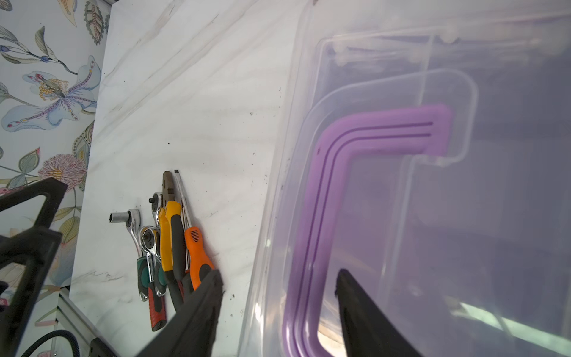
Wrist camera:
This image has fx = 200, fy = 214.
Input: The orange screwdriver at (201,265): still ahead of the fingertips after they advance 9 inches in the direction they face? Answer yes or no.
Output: no
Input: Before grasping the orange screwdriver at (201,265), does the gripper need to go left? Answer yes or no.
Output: yes
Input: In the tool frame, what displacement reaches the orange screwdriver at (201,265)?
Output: 4.0 inches left, 5.7 inches down and 4.9 inches forward
